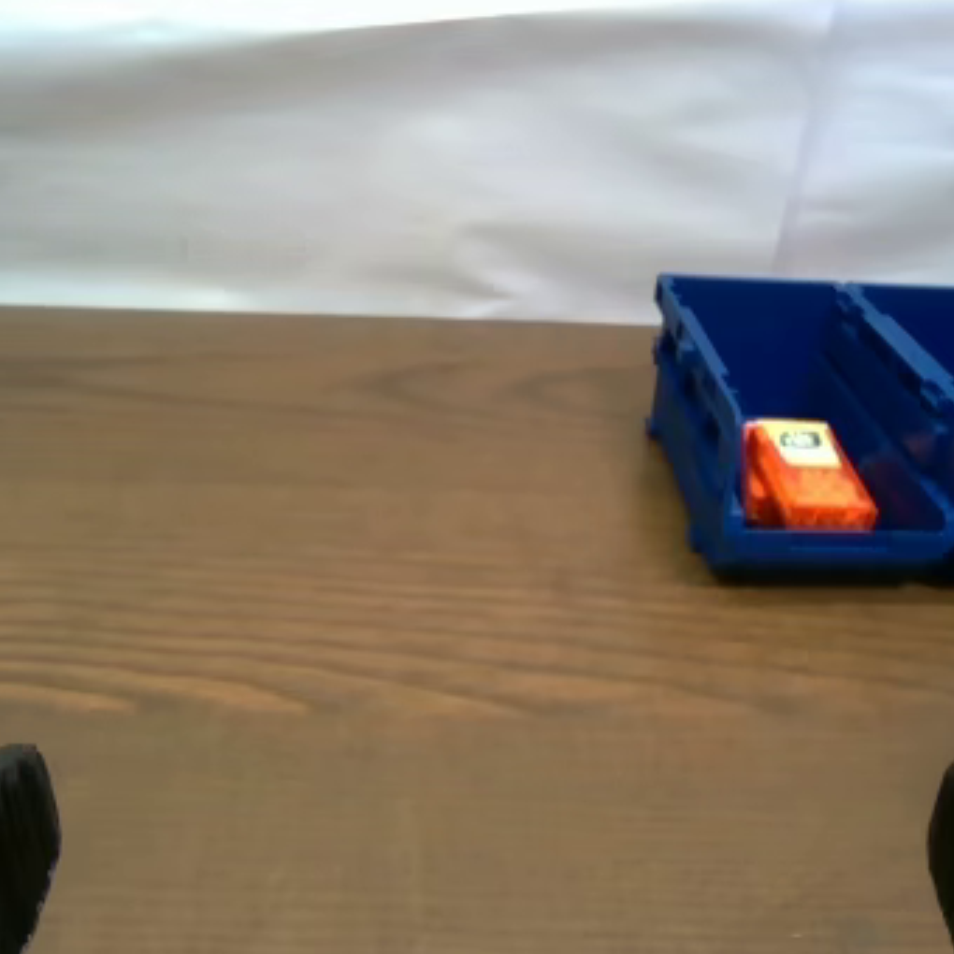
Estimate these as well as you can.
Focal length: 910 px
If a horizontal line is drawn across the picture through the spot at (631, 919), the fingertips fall above it.
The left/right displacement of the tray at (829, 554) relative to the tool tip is 12.7 cm right.
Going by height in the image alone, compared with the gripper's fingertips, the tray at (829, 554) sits higher.
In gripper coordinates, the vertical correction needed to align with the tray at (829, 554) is 11.8 cm down.
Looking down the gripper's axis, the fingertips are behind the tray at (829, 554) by 25.2 cm.
